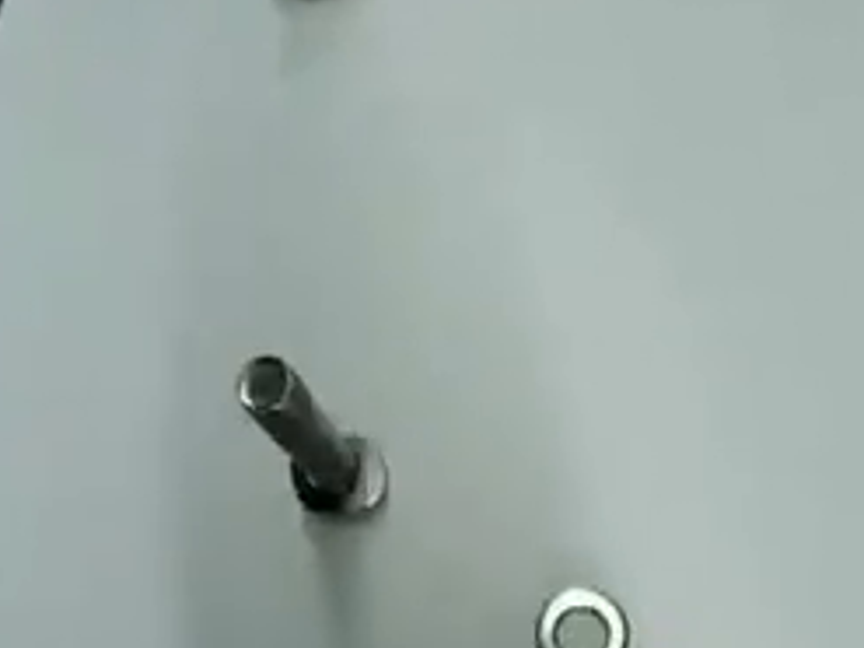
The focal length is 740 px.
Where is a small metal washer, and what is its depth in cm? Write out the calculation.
Position in the image: (575, 600)
Edge pixels: (539, 619), (627, 641)
Apparent size = √((627 - 539)² + (641 - 619)²) = 91 px
True size ≈ 2.0 cm
Depth = focal length · true size / apparent size = 740 · 2.0 / 91 = 16.3 cm
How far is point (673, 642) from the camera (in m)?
0.153
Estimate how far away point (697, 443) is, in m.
0.168
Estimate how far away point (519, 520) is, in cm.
16.1
